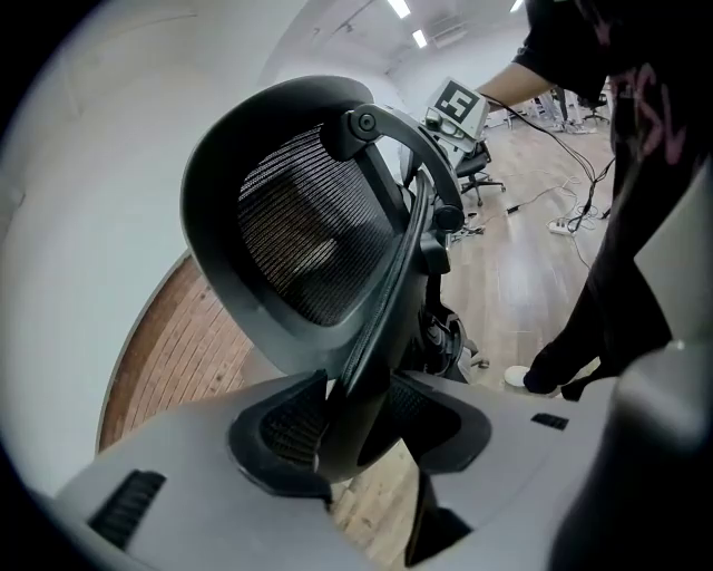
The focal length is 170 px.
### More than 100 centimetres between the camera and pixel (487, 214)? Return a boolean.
true

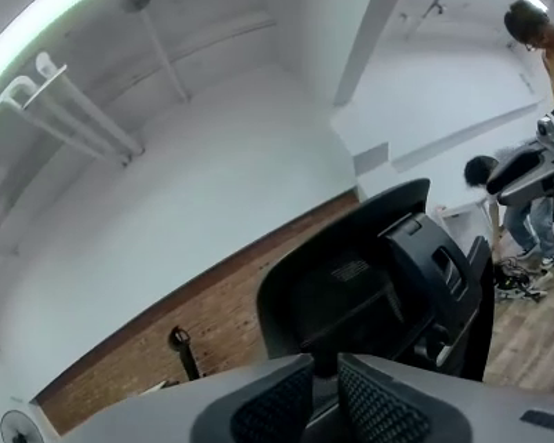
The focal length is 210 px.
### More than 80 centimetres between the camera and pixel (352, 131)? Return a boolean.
true

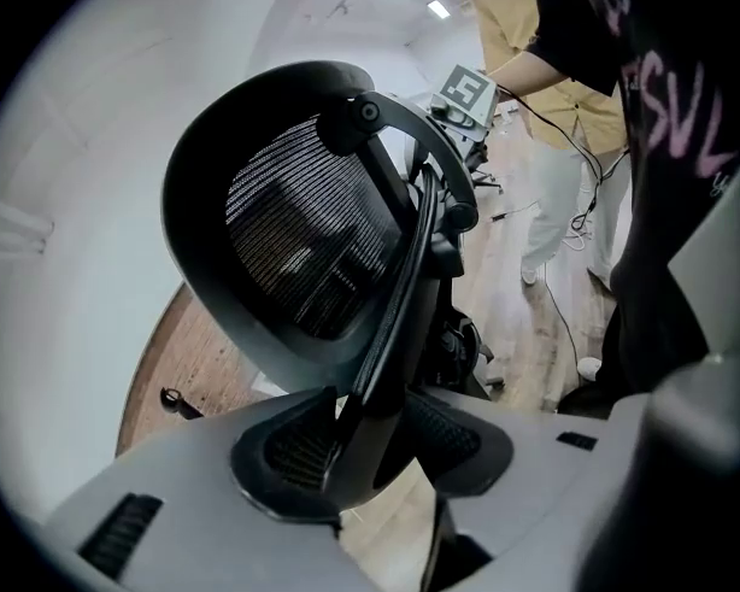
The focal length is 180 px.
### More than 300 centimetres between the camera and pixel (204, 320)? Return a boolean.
false

